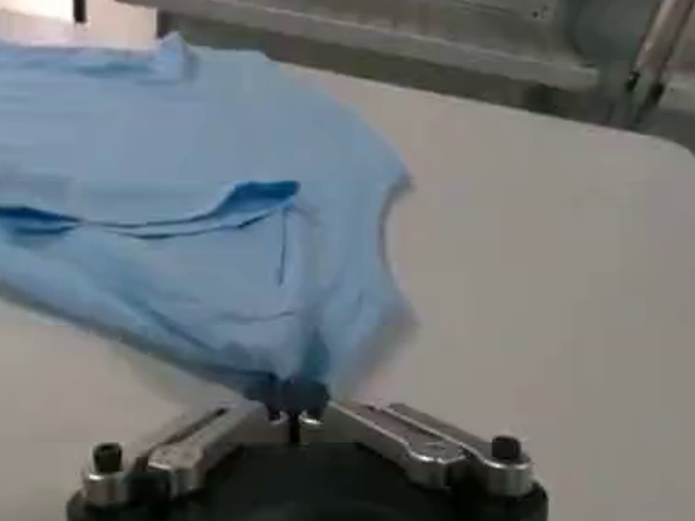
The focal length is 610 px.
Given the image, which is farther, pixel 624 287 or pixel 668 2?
pixel 668 2

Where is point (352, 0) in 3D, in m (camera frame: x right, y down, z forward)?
(0.006, -0.537, 1.266)

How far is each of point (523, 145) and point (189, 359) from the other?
388mm

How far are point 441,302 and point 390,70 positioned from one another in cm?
123.2

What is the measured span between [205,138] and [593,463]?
31.5cm

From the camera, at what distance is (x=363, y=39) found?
111.2 cm

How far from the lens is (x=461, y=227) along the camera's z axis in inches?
15.44

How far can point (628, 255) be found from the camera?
0.406 metres

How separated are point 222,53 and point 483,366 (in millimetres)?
437

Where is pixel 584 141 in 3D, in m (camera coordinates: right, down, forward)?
(0.213, -0.108, 0.580)

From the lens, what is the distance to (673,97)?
108.9cm

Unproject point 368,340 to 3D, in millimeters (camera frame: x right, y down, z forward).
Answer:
(9, 36, 279)

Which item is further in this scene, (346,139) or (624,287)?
(346,139)

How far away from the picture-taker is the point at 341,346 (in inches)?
10.69

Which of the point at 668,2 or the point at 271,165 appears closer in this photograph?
the point at 271,165

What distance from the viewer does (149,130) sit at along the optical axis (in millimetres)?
422

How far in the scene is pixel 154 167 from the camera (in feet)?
1.230

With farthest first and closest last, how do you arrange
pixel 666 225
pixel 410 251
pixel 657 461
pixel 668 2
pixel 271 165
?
pixel 668 2 > pixel 666 225 > pixel 271 165 > pixel 410 251 > pixel 657 461

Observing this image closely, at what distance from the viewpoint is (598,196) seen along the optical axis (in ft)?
1.562

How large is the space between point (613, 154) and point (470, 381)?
0.373 meters

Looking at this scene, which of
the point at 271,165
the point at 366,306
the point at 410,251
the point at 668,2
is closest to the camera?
the point at 366,306

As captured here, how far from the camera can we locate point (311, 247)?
33.3 centimetres

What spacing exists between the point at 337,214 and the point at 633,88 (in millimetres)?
836
